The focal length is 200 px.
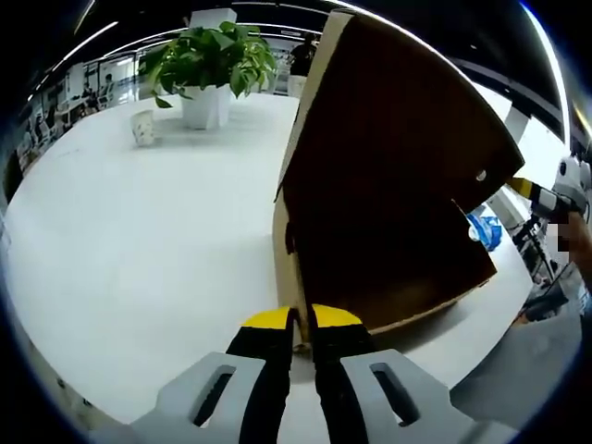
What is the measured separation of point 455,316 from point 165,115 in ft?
3.156

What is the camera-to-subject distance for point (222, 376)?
4.7cm

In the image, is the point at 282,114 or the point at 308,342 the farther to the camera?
the point at 282,114

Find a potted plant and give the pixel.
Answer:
[208,60]

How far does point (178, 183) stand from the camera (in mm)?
281

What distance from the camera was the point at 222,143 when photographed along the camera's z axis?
39.9 centimetres

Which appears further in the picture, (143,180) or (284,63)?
(284,63)

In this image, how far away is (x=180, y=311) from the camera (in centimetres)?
15.7

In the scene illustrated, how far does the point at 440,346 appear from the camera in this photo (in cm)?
17.5

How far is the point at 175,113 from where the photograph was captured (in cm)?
52.0

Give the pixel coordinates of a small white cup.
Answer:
(142, 128)

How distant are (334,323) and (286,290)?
67 mm

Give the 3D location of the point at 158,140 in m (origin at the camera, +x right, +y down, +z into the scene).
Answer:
(-0.373, -0.207, 0.373)

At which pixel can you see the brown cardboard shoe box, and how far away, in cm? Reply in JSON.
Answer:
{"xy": [289, 265], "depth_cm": 13.2}

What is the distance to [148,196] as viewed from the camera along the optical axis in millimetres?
246

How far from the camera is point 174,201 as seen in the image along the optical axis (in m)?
0.254

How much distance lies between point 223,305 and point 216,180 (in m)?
0.212

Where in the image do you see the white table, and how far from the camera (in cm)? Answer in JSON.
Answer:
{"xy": [139, 240], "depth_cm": 19.3}

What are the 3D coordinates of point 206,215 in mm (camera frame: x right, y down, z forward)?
(-134, -7, 251)

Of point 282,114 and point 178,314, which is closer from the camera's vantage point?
point 178,314

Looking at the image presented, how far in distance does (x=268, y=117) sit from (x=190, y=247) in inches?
20.74
